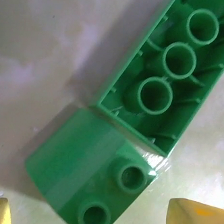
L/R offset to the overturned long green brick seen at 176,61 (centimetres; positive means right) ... 3
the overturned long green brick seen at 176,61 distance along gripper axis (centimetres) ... 3
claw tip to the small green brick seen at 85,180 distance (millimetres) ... 15
